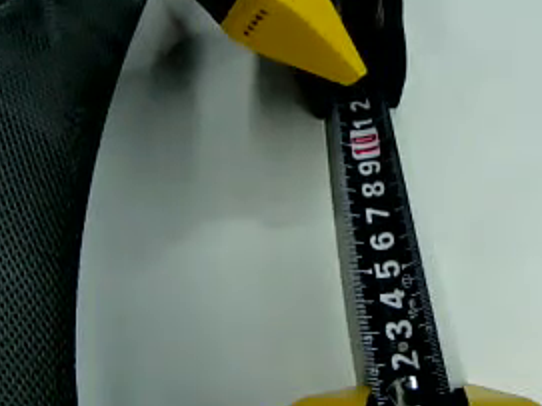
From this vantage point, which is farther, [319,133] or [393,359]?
[319,133]

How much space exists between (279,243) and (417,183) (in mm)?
57

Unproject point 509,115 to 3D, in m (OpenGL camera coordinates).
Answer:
(0.097, 0.037, -0.154)

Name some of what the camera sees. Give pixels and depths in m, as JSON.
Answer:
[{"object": "blade", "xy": [373, 227], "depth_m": 0.135}]

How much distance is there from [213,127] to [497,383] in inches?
6.20

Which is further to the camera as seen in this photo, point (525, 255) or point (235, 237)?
point (235, 237)

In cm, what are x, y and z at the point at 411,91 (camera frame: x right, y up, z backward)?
(5.9, 4.9, -17.3)

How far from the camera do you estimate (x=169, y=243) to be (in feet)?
0.574

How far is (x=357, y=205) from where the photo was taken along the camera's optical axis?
140 mm

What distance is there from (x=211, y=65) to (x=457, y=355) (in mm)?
180

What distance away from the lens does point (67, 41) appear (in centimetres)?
23.1

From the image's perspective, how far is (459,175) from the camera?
0.149m

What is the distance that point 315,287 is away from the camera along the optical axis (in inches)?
5.82

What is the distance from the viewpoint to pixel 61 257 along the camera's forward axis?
18.8 cm

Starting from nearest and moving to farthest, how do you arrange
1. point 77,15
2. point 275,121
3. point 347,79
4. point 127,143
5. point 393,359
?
1. point 393,359
2. point 347,79
3. point 275,121
4. point 127,143
5. point 77,15

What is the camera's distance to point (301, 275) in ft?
0.497

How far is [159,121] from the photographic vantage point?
0.685 ft

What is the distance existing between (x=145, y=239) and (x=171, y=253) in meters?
0.016
